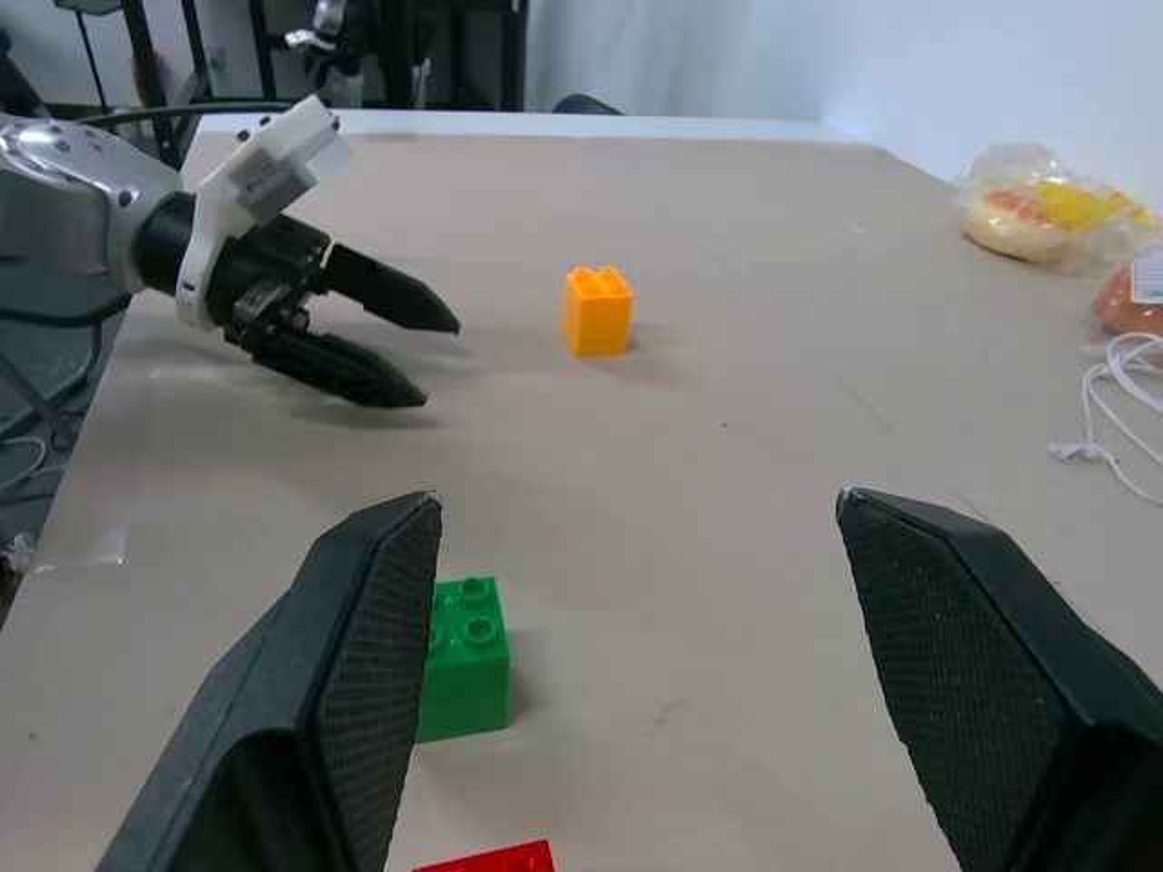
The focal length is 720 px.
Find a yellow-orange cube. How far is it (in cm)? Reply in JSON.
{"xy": [600, 298], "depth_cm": 39.3}
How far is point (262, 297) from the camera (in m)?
0.311
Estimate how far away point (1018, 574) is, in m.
0.071
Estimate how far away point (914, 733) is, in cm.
8.1
